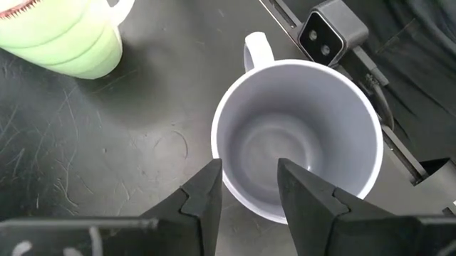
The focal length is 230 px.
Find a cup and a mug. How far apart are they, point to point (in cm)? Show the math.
Cup: pixel (295, 113), depth ~ 18.6 cm
Mug: pixel (59, 33), depth ~ 15.4 cm
Difference in the image plane ~ 17.6 cm
Depth difference = 18.6 - 15.4 = 3.2 cm
Total distance = sqrt(difference in the image plane**2 + depth difference**2) = sqrt(17.6**2 + 3.2**2) = 17.9 cm
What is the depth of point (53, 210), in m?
0.203
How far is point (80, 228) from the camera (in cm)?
3.5
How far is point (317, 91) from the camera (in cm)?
14.1
